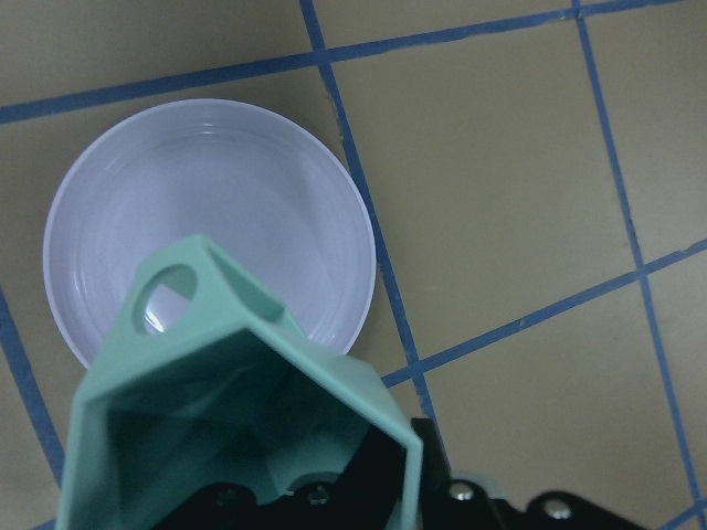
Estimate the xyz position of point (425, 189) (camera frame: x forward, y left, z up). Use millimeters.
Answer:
(393, -53, 60)

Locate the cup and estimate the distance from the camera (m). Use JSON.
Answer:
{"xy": [221, 409], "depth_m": 0.175}

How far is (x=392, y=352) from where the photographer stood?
1.260 ft

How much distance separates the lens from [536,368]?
0.429 m

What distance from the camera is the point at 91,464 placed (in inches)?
4.87

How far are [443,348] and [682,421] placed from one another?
272mm

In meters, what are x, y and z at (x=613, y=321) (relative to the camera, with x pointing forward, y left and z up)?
(0.458, -0.230, -0.049)

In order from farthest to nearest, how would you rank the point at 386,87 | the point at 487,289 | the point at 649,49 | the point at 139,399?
the point at 649,49
the point at 487,289
the point at 386,87
the point at 139,399

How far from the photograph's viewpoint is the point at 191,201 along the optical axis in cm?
33.0

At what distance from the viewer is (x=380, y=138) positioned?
37.9 cm

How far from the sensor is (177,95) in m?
0.330

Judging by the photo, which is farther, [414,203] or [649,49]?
[649,49]

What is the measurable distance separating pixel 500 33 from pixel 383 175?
0.523ft

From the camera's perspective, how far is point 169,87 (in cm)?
32.8

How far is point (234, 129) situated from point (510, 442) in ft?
1.061

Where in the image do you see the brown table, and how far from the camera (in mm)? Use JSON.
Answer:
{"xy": [519, 166], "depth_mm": 422}

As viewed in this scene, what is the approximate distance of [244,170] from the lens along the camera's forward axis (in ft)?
1.114

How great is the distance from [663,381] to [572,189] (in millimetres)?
205

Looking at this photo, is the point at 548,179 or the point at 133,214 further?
the point at 548,179

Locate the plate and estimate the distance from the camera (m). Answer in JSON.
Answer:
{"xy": [366, 243], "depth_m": 0.352}
